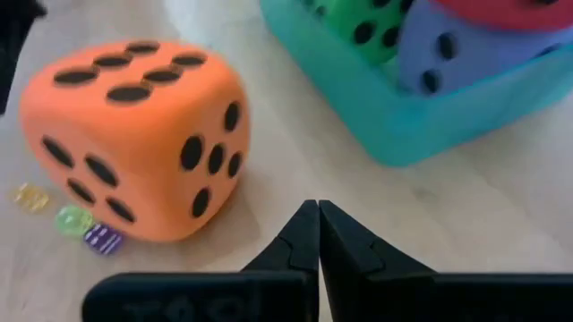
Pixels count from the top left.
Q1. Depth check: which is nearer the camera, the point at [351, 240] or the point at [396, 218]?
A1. the point at [351, 240]

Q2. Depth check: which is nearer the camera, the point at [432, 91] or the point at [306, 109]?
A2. the point at [432, 91]

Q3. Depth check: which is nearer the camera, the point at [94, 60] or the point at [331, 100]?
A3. the point at [94, 60]

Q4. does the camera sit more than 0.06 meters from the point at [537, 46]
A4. yes

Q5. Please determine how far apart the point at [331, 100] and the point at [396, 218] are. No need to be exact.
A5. 0.10 meters

